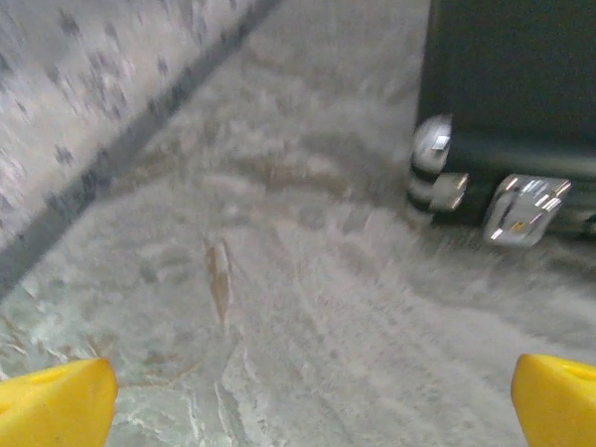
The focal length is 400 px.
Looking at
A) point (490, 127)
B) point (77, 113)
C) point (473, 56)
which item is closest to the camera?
point (490, 127)

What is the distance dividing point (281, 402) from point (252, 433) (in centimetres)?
1.8

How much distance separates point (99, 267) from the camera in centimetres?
23.5

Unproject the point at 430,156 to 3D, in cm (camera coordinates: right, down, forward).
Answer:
(5.8, -3.0, 17.4)

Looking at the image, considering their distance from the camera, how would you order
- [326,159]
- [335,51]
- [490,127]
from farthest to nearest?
[335,51] → [326,159] → [490,127]

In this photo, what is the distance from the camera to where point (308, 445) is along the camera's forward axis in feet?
0.531

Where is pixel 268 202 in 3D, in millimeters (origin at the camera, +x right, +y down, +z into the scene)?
(-18, -13, 246)

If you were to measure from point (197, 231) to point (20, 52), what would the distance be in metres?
0.152

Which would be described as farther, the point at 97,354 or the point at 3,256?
the point at 3,256

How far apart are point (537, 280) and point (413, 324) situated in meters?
0.066

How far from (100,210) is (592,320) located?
285mm

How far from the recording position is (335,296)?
201 millimetres

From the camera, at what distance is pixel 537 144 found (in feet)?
0.520

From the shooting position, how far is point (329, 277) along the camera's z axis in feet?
0.684

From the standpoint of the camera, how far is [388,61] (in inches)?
12.56

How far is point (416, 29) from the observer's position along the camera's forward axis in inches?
13.46

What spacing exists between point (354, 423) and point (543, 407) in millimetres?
100

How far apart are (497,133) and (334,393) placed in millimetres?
132

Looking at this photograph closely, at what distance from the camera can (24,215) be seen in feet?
0.888

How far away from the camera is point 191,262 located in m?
0.227

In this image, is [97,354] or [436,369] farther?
[97,354]

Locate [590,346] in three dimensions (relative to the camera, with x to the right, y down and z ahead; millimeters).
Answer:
(128, 54, 168)
